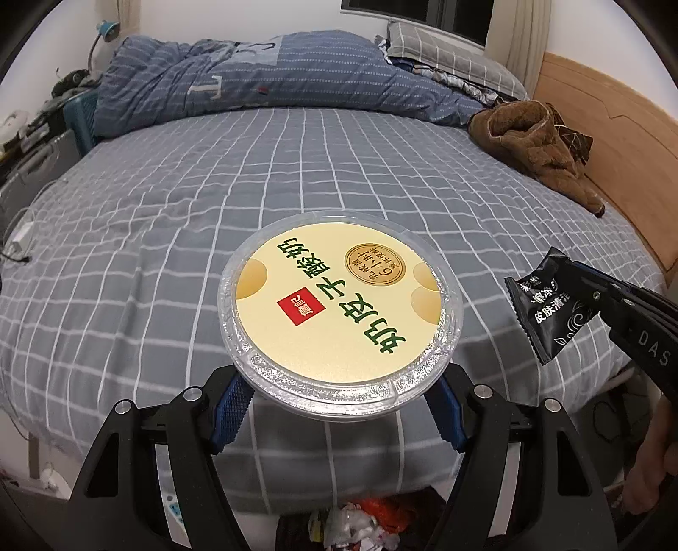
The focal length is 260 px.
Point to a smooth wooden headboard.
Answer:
[610,127]

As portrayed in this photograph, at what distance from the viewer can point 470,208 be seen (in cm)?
35.0

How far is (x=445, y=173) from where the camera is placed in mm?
436

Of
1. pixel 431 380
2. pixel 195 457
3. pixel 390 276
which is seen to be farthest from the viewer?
pixel 390 276

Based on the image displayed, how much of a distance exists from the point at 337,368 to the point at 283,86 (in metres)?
0.876

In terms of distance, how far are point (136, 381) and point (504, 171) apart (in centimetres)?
76.7

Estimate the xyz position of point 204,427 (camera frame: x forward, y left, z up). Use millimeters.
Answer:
(62, 40, -45)

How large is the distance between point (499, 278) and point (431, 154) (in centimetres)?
38.6

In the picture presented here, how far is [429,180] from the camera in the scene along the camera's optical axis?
398 mm

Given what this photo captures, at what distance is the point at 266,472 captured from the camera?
0.133m

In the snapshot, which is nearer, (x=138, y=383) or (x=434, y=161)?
(x=138, y=383)

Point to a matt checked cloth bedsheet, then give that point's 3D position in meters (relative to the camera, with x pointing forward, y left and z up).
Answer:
[212,204], at (0.298, 0.159, 0.095)

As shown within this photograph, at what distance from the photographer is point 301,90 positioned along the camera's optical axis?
0.669 metres

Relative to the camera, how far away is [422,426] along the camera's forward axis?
0.153m

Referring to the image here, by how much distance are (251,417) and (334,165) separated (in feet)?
1.257

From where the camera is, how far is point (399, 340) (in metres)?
0.076

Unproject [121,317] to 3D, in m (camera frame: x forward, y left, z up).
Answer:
(0.174, 0.193, -0.035)

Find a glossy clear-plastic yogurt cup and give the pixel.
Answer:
(339, 314)

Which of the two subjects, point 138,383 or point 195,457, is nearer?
point 195,457

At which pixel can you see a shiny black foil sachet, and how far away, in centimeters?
[547,310], 12.2 centimeters

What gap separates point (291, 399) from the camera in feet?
0.215
